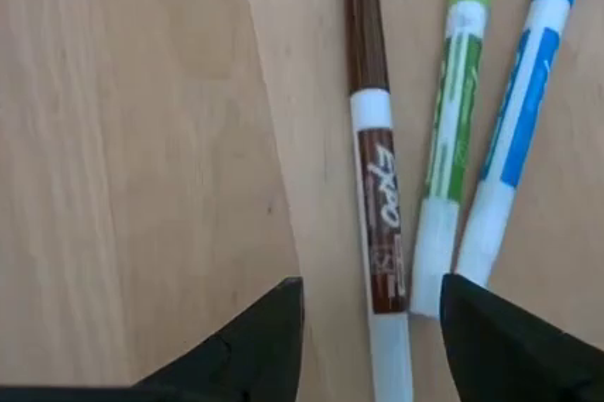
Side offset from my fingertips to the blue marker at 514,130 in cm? right: 4.1
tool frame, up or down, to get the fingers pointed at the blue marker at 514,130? up
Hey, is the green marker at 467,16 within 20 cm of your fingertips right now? yes
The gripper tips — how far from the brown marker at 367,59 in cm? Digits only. 6.5
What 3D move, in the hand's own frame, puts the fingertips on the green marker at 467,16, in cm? right: 3.0, up: 6.3 and forward: 4.7
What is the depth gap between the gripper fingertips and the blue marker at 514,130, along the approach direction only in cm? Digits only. 2.9
